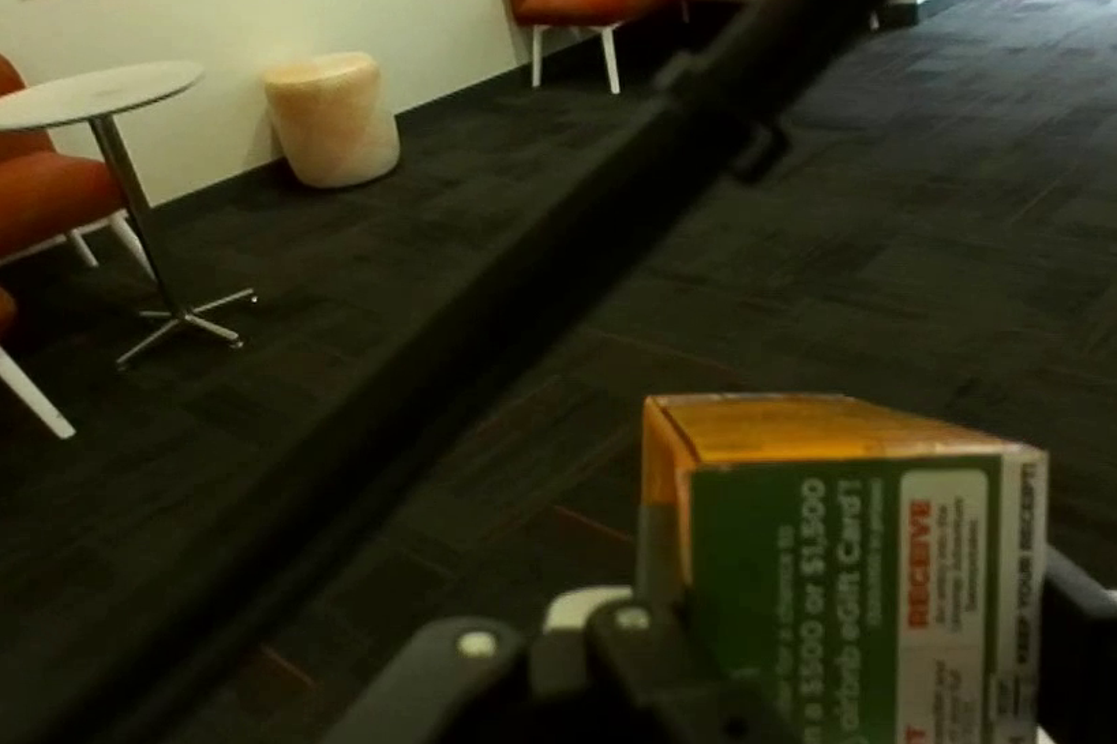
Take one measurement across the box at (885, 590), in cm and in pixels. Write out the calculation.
True size ≈ 5.5 cm
Edges: (637, 579), (1041, 598)
Size in pixels = sqrt((1041 - 637)^2 + (598 - 579)^2) = 404 px
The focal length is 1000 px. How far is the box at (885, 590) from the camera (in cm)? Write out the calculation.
Distance from the camera = focal length * true size / size in pixels = 1000 * 5.5 / 404 = 13.6 cm
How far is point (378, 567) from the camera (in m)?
2.012
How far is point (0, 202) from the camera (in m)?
3.081
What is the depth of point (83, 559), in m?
2.208
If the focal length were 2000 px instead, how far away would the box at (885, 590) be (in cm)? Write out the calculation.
Distance from the camera = focal length * true size / size in pixels = 2000 * 5.5 / 404 = 27.2 cm
